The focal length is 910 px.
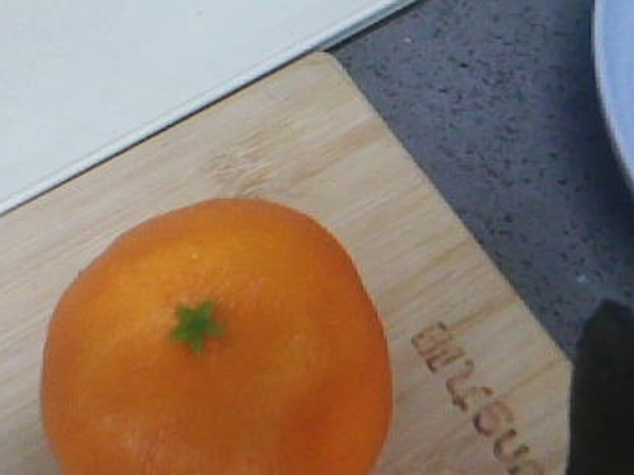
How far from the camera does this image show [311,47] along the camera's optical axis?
26.6cm

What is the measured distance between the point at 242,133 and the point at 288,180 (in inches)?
0.77

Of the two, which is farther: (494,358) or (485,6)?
(485,6)

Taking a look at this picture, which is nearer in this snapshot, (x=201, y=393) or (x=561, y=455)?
(x=201, y=393)

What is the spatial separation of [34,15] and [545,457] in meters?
0.195

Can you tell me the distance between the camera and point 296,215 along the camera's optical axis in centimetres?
19.4

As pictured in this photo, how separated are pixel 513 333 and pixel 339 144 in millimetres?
68

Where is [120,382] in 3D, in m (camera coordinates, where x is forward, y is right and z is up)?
(0.172, -0.037, -0.027)

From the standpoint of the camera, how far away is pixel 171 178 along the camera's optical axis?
9.64 inches

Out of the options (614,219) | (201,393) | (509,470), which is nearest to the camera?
(201,393)

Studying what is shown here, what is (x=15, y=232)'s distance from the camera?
0.238 meters

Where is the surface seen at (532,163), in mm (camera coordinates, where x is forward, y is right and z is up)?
(267, 62, 21)

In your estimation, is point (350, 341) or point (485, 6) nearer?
point (350, 341)

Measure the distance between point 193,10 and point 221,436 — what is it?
0.522ft

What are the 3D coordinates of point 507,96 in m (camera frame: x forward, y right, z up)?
(0.276, 0.057, 0.042)

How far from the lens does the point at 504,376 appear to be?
22.5 centimetres

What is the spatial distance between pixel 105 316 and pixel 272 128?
9.1 cm

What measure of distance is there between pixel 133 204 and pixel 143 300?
7.0cm

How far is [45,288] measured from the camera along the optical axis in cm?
23.2

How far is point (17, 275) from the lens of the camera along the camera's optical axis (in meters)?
0.233

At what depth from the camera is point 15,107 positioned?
267 millimetres

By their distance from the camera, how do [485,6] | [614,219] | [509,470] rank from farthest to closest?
[485,6] → [614,219] → [509,470]

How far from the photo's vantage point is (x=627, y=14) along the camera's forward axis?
10.41 inches
